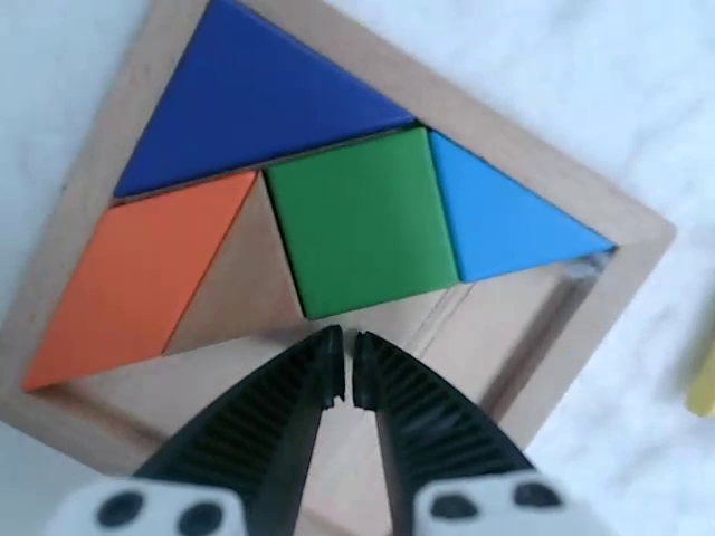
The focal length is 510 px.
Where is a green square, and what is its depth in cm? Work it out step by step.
Position in the image: (359, 207)
Edges: (345, 148), (383, 302)
Apparent span = √((383 − 345)² + (302 − 148)²) = 159 px
Physical span ≈ 3.7 cm
Distance from the camera = focal length × physical span / apparent span = 510 × 3.7 / 159 = 11.9 cm
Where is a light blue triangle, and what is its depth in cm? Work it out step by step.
Position in the image: (505, 228)
Edges: (465, 280), (523, 188)
Apparent span = √((523 − 465)² + (280 − 188)²) = 109 px
Physical span ≈ 2.5 cm
Distance from the camera = focal length × physical span / apparent span = 510 × 2.5 / 109 = 11.7 cm
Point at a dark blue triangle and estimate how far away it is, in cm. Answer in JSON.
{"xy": [251, 97], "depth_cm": 11.3}
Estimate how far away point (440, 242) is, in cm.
11.7
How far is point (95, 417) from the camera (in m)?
0.131
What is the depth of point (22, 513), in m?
0.140
